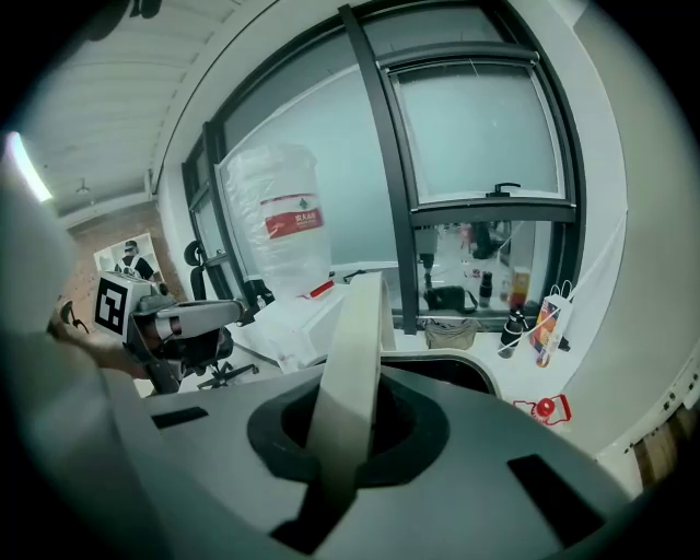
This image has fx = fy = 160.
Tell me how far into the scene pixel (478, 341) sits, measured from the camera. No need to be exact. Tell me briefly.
Estimated at 75cm.
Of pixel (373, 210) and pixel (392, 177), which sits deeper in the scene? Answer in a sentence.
I think pixel (373, 210).
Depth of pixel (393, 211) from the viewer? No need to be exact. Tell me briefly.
Estimated at 74cm.
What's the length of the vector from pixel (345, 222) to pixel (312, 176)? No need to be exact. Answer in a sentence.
They're about 53cm apart.
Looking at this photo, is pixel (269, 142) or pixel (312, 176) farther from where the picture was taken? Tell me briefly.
Pixel (269, 142), I'd say.
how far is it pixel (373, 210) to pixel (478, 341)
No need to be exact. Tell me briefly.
Around 93cm.
